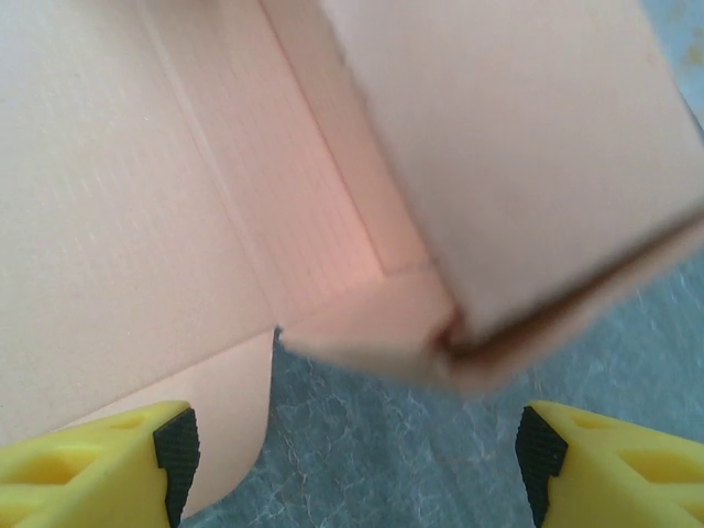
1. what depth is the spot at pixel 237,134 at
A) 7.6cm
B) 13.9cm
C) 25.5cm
B
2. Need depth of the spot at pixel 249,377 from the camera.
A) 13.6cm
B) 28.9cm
A
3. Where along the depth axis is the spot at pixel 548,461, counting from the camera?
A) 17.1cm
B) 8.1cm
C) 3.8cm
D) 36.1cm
B
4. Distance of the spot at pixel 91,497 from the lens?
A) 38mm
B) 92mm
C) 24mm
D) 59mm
D
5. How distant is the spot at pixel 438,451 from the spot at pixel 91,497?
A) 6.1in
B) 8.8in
B
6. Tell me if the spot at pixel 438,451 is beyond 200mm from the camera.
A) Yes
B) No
A
